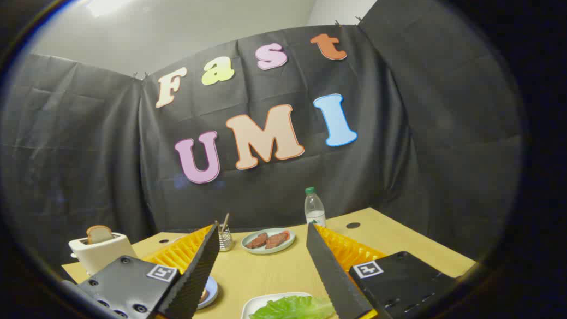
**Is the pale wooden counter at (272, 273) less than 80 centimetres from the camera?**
yep

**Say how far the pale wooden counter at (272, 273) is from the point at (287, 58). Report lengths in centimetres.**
128.0 centimetres

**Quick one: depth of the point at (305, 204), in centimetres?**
57.5 centimetres

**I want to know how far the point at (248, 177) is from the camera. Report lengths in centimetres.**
96.9 centimetres

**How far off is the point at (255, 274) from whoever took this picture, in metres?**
0.417 metres

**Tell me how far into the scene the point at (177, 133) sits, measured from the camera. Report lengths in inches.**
40.6 inches

